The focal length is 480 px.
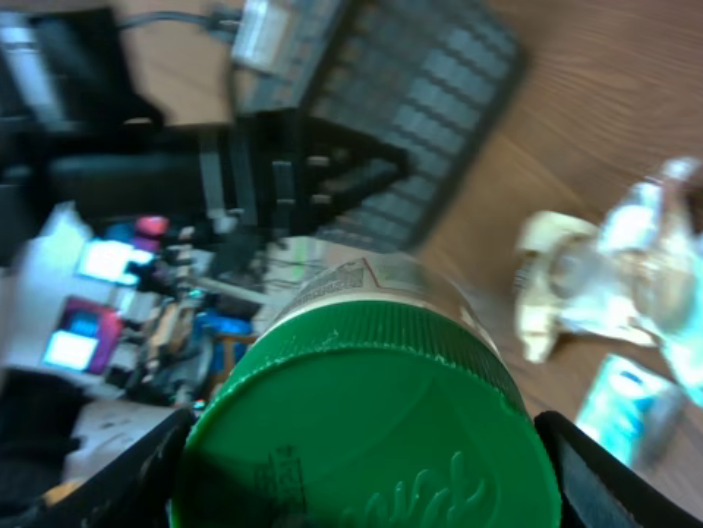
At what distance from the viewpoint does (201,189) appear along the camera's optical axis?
29.1 cm

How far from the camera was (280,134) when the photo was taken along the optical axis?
0.916 ft

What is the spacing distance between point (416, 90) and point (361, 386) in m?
0.547

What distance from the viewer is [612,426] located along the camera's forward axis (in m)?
0.346

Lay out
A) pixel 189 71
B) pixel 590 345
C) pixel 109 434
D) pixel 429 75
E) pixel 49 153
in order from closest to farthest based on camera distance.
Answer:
pixel 49 153, pixel 590 345, pixel 109 434, pixel 429 75, pixel 189 71

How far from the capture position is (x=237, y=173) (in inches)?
11.23

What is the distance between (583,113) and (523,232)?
5.73 inches

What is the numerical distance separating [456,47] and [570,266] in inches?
12.08

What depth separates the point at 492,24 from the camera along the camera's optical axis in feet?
1.834

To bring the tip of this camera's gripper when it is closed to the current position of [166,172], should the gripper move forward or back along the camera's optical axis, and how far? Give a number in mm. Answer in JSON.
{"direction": "forward", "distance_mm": 191}

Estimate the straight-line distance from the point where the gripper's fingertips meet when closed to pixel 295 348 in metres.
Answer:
0.032

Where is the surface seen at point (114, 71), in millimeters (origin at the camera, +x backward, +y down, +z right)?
(-258, -102, -125)

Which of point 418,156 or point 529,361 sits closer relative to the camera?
point 529,361

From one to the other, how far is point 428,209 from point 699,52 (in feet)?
1.143

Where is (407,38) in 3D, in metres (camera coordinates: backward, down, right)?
(-0.530, -0.254, 0.064)

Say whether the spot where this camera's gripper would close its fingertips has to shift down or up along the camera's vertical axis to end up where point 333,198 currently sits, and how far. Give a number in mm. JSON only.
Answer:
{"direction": "up", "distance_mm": 72}

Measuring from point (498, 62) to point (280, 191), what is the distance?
43.2 cm

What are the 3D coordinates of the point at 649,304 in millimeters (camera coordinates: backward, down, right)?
(-335, 30, 220)

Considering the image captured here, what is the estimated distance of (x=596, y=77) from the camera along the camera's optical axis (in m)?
0.508

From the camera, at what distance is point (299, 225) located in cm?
27.5

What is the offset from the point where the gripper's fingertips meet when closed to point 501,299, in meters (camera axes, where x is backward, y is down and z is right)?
(-0.433, 0.006, 0.165)

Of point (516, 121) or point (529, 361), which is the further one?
point (516, 121)

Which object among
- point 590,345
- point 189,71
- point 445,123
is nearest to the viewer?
point 590,345

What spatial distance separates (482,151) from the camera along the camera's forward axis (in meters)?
0.650

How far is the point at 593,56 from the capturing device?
20.47 inches

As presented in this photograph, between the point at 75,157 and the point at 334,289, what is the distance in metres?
0.247

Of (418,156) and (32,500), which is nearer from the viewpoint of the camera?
(32,500)
